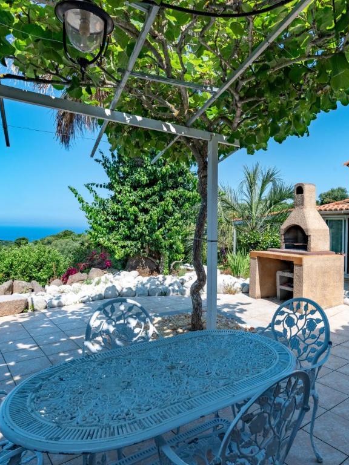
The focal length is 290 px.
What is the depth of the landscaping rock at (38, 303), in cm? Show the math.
Edge pixels: (29, 303), (47, 303)
Real size ~ 34.7 cm
Size in the image = 47 - 29 = 18 px
Depth = focal length * real size / size in the image = 290 * 34.7 / 18 = 559.1 cm
